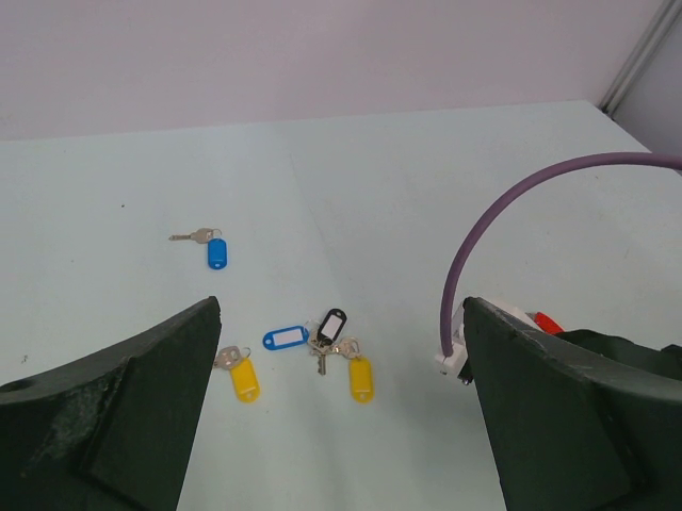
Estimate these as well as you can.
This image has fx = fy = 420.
From the wrist camera's view, which side of the key tag at 230,361 faces away from the gripper: right or left?
=> left
Suppose a bug flipped the camera feed horizontally. Would the yellow tag at 360,367 then show up to the left or right of the key tag at 230,361?
=> left
If the wrist rolled 180 degrees so the camera is upside down, would the yellow tag at 360,367 show up to the right or left of the blue tag at 216,245?
=> left
In pixel coordinates with the origin at the top-left and y increasing downward, which has the smaller y value: the key tag at 230,361 or the blue tag at 216,245?
=> the blue tag
